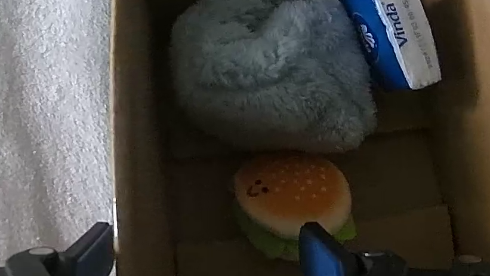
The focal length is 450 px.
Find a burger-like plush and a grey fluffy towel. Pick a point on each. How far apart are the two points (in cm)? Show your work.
Burger-like plush: at (284, 192), depth: about 17.9 cm
Grey fluffy towel: at (271, 70), depth: about 15.9 cm
Gap in the image plane: about 4.8 cm
Depth gap = 17.9 - 15.9 = 2.0 cm
Total distance = sqrt(gap in the image plane^2 + depth gap^2) = sqrt(4.8^2 + 2.0^2) = 5.2 cm
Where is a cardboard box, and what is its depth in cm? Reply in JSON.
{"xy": [456, 170], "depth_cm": 19.2}
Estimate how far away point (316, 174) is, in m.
0.183
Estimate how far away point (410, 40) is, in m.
0.160
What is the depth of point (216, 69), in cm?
16.6
